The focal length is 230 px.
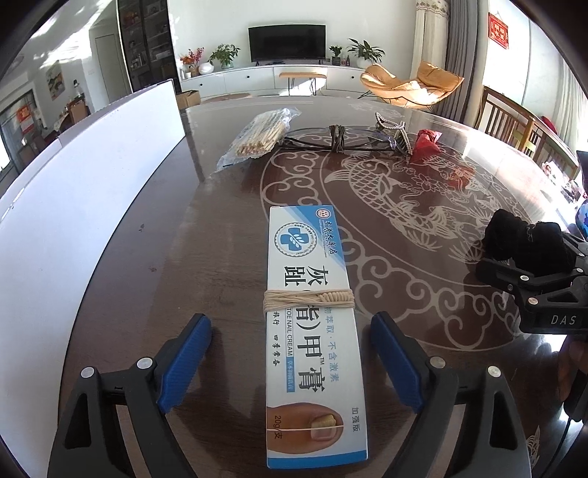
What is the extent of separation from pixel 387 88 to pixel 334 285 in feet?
6.039

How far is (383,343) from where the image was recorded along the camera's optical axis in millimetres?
94

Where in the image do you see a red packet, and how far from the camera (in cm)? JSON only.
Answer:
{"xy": [426, 143], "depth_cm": 20.6}

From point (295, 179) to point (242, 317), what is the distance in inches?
5.23

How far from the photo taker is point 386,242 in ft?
0.496

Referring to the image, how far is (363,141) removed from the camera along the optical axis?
25.5 cm

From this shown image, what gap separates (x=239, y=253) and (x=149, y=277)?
0.069m

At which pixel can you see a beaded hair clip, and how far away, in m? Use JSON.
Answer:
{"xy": [391, 129], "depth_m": 0.232}

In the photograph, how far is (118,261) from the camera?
0.149 metres

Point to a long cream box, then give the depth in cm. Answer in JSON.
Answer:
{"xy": [312, 331], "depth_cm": 9.2}

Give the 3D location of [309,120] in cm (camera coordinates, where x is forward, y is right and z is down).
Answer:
(30.1, 3.3, -20.6)

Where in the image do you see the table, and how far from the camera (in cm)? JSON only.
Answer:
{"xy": [147, 265], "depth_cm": 14.6}

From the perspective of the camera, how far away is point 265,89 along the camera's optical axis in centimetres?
209.1

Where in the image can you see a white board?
(74, 184)

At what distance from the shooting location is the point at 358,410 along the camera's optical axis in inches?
2.73

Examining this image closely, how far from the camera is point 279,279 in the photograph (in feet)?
0.353

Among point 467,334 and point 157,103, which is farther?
point 157,103

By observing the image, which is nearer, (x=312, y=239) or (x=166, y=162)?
(x=312, y=239)

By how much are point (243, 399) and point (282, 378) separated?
3.4 cm

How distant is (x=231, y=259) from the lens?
0.147 meters

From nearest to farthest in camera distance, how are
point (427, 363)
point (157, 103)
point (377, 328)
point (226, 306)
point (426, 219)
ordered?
1. point (427, 363)
2. point (377, 328)
3. point (226, 306)
4. point (426, 219)
5. point (157, 103)

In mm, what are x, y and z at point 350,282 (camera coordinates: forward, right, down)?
(133, 38, 16)
